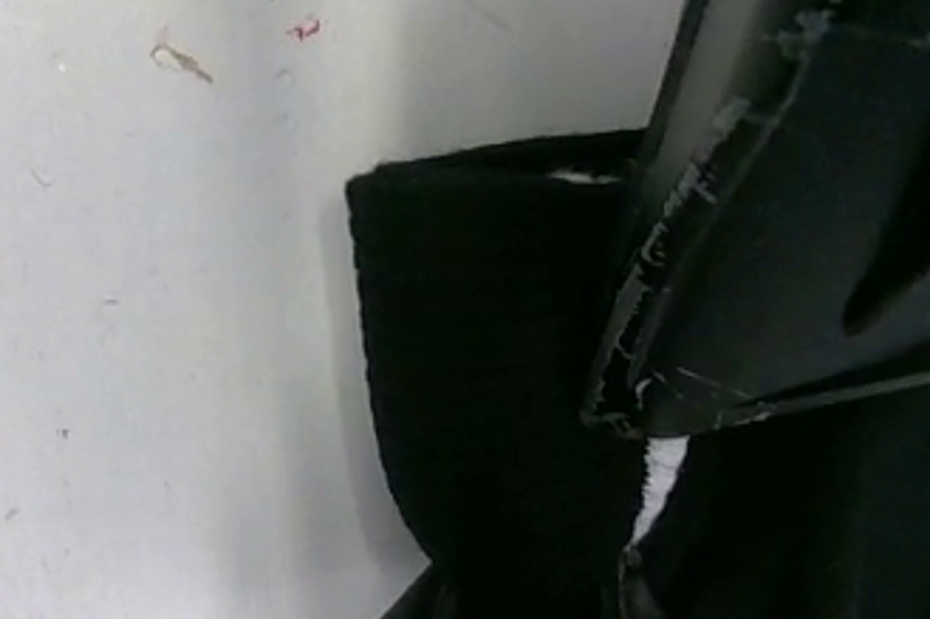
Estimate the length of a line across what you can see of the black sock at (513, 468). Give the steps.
True size ≈ 3.3 cm
Endpoints: (388, 480), (647, 456)
Size in pixels = sqrt((647 - 388)^2 + (480 - 456)^2) = 260 px
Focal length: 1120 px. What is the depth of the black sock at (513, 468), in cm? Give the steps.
Depth = focal length * true size / size in pixels = 1120 * 3.3 / 260 = 14.2 cm
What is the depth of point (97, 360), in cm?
13.7
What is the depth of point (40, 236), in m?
0.131
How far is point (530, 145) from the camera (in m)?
0.138
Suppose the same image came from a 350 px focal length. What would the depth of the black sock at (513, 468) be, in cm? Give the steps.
Depth = focal length * true size / size in pixels = 350 * 3.3 / 260 = 4.4 cm
